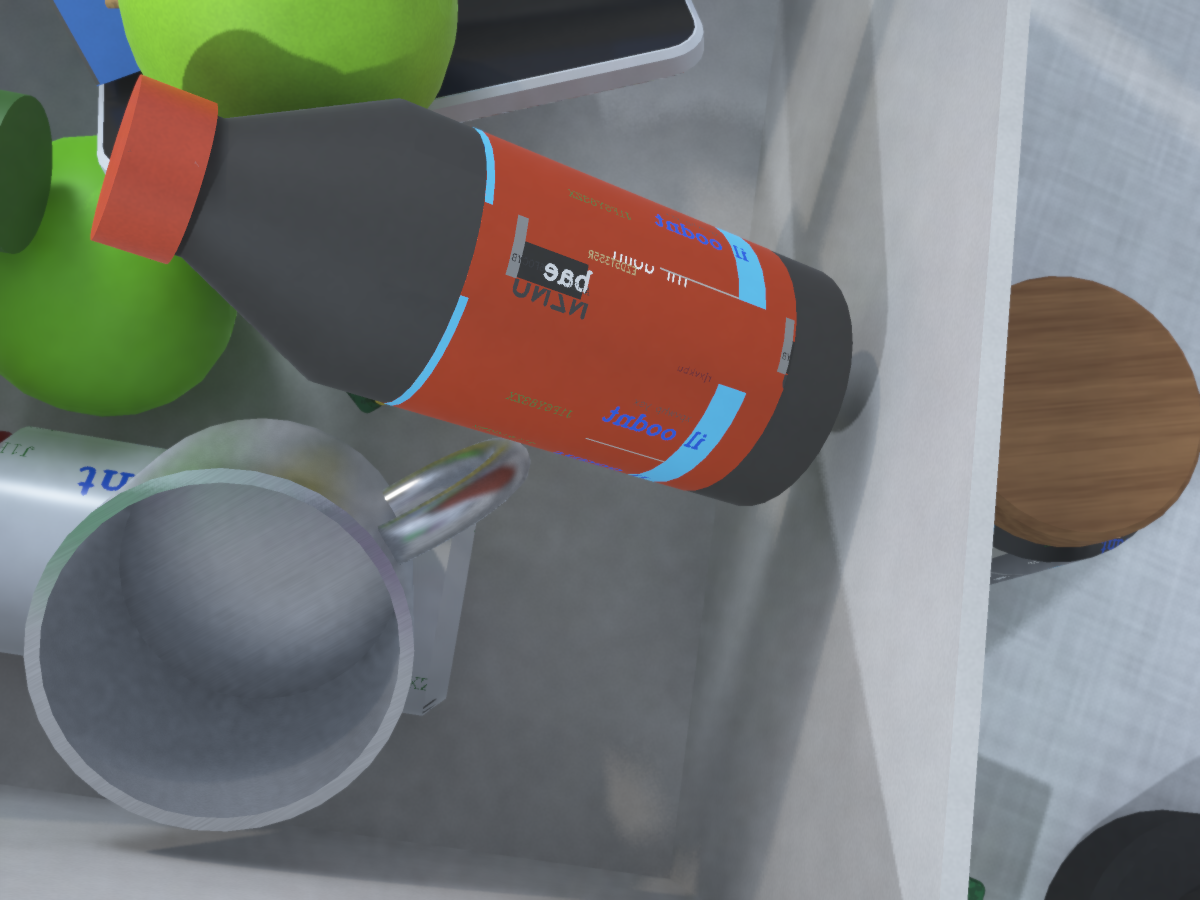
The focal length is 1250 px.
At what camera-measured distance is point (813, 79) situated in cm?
38.9

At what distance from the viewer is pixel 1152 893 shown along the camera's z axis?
385 mm

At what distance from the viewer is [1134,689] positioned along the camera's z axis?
17.14 inches

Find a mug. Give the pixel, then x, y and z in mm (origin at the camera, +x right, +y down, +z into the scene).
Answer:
(244, 619), at (-95, 45, 332)

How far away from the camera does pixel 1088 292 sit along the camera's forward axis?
337 millimetres

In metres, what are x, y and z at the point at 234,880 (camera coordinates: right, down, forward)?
(-0.073, 0.086, 0.249)

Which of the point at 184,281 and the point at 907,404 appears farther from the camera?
the point at 184,281

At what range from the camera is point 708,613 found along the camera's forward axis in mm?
409

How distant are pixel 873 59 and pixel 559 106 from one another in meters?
0.159

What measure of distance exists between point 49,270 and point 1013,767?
0.340 meters

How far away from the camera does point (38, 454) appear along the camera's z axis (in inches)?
13.63

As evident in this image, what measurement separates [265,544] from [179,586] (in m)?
0.025

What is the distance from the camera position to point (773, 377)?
0.816 ft

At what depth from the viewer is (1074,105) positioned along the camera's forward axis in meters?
0.484

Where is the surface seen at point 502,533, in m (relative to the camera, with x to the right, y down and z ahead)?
(-0.033, 0.028, 0.416)

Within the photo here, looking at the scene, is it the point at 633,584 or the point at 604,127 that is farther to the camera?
the point at 604,127

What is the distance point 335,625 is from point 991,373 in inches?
7.63

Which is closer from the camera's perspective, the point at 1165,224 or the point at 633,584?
the point at 633,584
